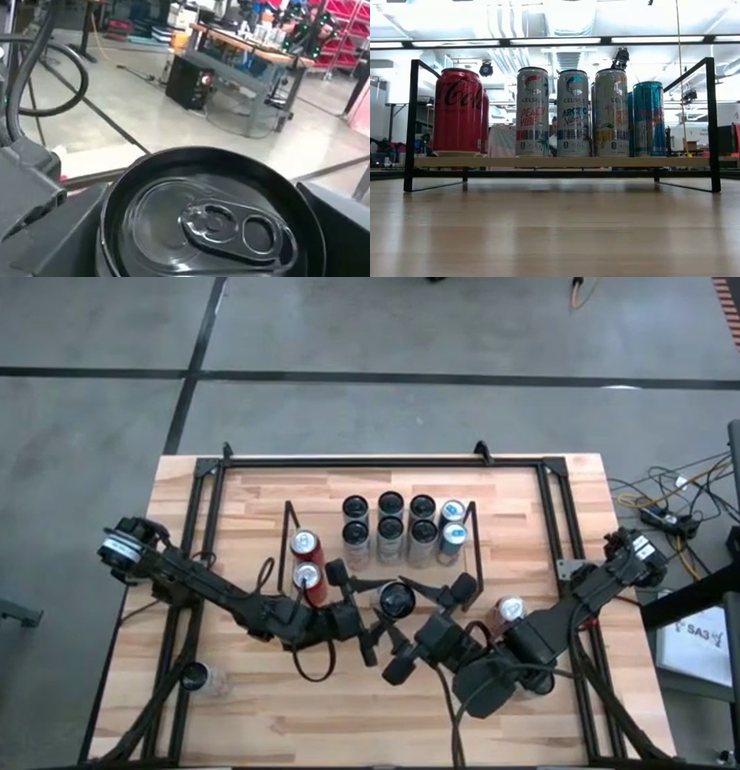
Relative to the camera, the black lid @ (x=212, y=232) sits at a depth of 8.7 cm.
